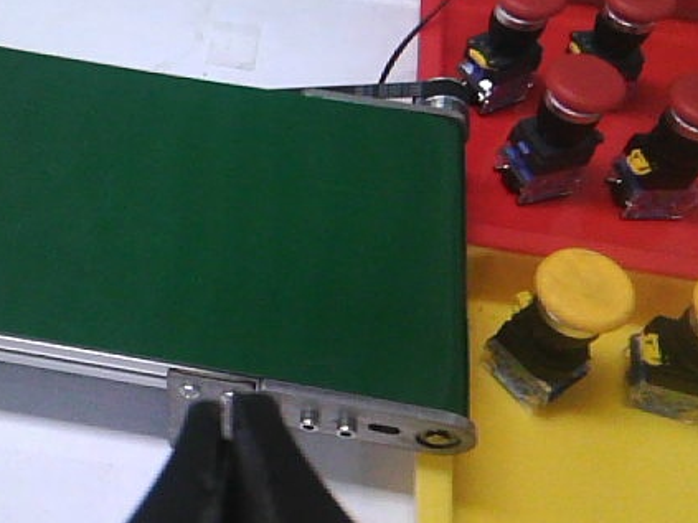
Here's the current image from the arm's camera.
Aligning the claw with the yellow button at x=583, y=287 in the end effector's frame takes 13.8cm to the right and 5.7cm down.
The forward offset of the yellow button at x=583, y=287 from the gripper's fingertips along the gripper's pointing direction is 18.8cm.
